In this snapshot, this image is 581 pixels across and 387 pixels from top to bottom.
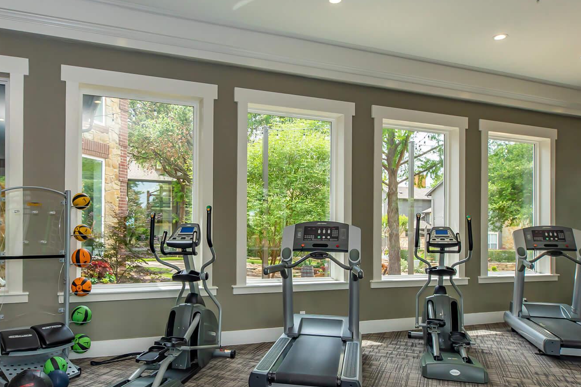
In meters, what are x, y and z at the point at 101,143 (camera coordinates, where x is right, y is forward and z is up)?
(-1.93, 4.47, 0.50)

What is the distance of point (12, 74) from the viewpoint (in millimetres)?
3971

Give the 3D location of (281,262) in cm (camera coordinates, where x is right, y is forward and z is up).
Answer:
(-10, 416, -64)

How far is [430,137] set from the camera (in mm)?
6480

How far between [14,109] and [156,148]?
1.38m

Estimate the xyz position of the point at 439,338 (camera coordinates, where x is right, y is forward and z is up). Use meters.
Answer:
(1.43, 4.54, -1.43)

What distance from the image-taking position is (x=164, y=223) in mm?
4737

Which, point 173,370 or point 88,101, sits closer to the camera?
point 173,370

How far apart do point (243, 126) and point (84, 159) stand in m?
1.72

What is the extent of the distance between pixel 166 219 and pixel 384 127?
309 centimetres

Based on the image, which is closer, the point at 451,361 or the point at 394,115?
the point at 451,361

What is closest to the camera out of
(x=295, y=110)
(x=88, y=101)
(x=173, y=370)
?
(x=173, y=370)

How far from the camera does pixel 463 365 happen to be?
396 centimetres

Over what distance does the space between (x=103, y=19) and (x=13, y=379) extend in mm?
3282

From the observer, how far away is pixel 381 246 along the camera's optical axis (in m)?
5.84

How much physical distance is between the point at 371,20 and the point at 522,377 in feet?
12.0

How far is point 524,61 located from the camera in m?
6.16

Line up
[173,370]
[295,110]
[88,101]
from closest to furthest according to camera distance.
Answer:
[173,370], [88,101], [295,110]

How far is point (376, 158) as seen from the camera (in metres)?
5.84

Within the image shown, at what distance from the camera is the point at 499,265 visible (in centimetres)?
671

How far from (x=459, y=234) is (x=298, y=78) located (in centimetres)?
290

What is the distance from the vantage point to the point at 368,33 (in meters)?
5.21

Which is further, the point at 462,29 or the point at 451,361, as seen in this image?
the point at 462,29
